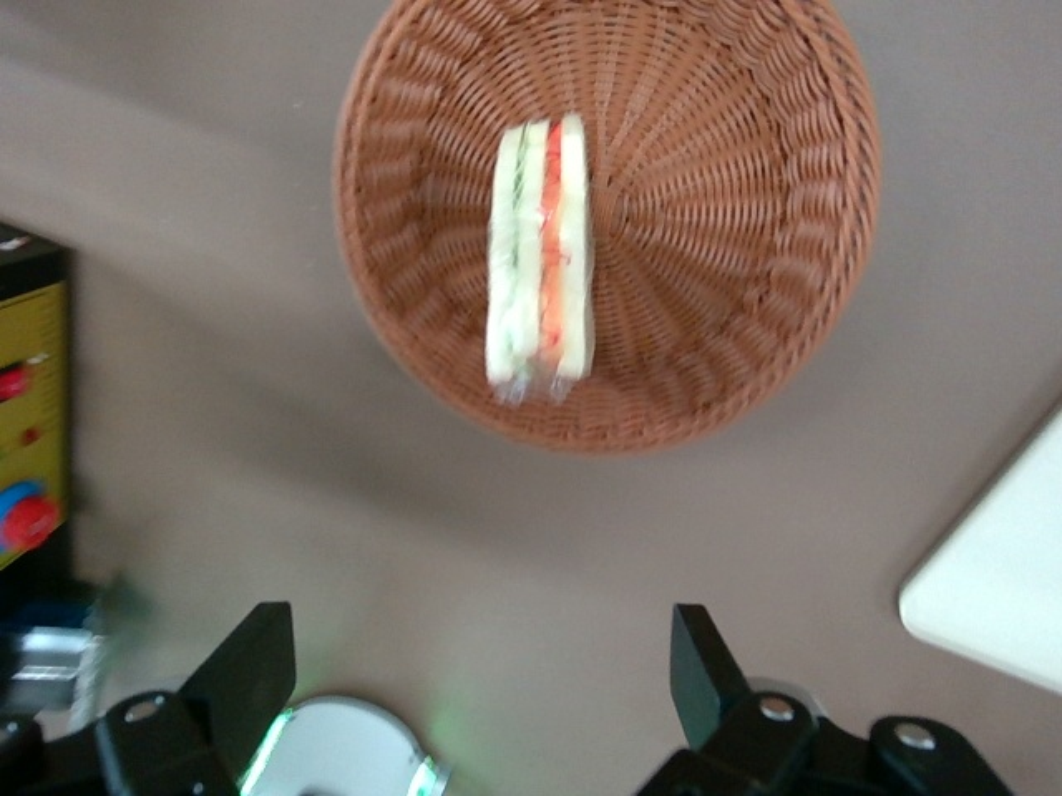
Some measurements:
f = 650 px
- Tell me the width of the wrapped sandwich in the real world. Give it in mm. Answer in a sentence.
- Edge to edge, the wrapped sandwich spans 52 millimeters.
